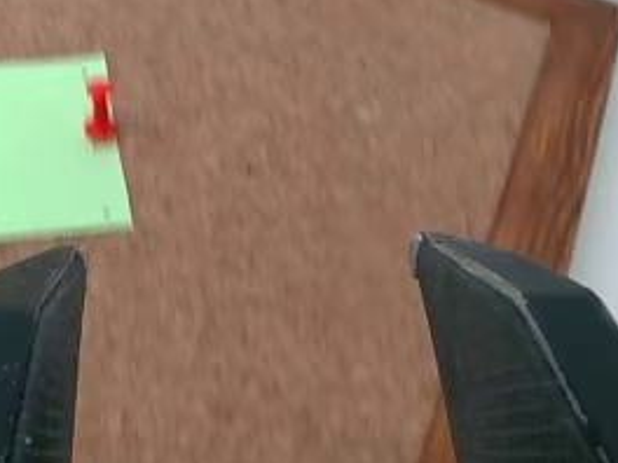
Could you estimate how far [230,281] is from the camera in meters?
0.197

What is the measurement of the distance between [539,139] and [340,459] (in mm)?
106

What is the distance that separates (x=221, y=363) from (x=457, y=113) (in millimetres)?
98

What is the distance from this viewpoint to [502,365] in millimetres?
84

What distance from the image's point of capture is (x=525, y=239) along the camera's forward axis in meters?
0.222

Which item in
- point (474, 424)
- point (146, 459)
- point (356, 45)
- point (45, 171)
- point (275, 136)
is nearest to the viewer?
point (474, 424)

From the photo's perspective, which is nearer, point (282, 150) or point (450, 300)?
point (450, 300)

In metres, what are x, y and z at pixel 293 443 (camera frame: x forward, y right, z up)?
(0.179, -0.004, -0.040)

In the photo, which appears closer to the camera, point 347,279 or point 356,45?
point 347,279

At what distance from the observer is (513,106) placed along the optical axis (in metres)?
0.250

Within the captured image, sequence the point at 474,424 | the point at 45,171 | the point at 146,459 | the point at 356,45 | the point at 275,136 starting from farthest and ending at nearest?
the point at 356,45 → the point at 275,136 → the point at 45,171 → the point at 146,459 → the point at 474,424

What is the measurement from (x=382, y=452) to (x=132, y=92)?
0.339 feet

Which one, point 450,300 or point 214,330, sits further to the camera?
point 214,330

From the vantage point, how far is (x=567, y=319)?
0.080 meters

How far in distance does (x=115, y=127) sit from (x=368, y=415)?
8.8 cm

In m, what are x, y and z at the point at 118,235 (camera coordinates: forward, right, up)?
(0.197, -0.042, -0.001)

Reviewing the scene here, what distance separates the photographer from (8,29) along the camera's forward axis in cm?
22.6

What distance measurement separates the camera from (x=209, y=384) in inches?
7.15

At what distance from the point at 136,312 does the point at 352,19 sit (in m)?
0.112

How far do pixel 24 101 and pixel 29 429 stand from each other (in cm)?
15.8

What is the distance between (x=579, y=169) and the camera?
24.0cm

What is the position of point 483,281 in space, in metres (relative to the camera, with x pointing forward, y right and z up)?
(0.090, 0.016, -0.005)

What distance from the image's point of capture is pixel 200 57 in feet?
0.770
